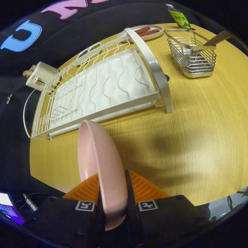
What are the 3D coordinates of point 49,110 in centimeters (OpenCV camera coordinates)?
(-32.5, -6.9, 41.3)

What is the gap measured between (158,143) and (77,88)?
325 mm

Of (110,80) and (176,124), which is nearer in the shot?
(176,124)

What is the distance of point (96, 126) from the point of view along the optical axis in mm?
127

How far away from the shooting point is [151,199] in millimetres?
72

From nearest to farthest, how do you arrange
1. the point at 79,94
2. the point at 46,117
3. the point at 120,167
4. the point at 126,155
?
the point at 120,167 → the point at 126,155 → the point at 79,94 → the point at 46,117

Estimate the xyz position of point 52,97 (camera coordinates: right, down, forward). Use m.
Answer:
(-0.321, -0.142, 0.427)

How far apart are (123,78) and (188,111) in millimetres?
176

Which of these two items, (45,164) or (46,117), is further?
(46,117)

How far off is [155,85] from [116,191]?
0.718 ft

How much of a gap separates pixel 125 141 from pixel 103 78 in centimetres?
21.1

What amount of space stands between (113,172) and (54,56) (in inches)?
32.74

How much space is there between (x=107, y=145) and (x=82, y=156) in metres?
0.145

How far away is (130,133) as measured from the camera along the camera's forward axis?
0.223 m

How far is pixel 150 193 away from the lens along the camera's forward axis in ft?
0.265

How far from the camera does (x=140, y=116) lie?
223 millimetres

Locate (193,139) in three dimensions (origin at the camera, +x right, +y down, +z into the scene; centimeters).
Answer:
(11.9, 2.8, 16.4)

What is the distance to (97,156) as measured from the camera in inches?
3.63

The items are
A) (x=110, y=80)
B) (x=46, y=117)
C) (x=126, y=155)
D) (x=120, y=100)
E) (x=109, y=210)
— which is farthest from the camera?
(x=46, y=117)

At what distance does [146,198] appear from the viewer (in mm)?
74

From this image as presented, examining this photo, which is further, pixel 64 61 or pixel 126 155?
pixel 64 61

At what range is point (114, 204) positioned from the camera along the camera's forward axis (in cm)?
6.5

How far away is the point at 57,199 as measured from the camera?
56mm
